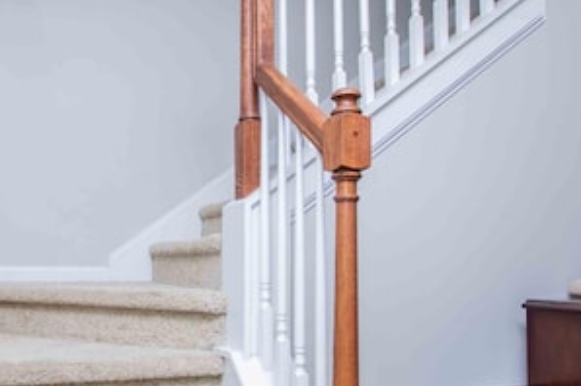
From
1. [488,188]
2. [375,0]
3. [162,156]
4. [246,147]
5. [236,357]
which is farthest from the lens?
[375,0]

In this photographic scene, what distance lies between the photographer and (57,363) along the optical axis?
131cm

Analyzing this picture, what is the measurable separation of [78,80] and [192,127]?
56 centimetres

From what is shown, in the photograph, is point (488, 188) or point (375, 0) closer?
point (488, 188)

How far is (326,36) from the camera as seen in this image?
2.97 meters

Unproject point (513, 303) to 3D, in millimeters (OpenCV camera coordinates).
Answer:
(717, 378, 2063)

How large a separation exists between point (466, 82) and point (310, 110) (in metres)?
0.89

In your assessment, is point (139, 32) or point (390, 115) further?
point (139, 32)

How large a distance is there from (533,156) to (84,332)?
1.60m

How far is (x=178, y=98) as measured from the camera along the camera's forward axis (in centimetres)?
267

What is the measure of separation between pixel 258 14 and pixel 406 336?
109 centimetres

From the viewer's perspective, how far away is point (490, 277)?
2.03 metres

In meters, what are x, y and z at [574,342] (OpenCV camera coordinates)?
(0.84, 0.47, 1.91)

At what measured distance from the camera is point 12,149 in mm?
2296

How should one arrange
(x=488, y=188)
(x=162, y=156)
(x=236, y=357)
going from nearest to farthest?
(x=236, y=357) → (x=488, y=188) → (x=162, y=156)

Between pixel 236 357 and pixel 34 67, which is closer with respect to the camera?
pixel 236 357

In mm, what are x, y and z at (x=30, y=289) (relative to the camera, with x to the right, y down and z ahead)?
(-856, 314, 1738)

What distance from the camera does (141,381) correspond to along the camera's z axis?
1.38 metres

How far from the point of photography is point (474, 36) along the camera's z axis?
2.11 m

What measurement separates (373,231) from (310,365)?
1.52ft

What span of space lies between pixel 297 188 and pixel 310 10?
71 cm

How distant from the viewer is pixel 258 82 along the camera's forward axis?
1707 mm

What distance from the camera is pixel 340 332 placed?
116cm
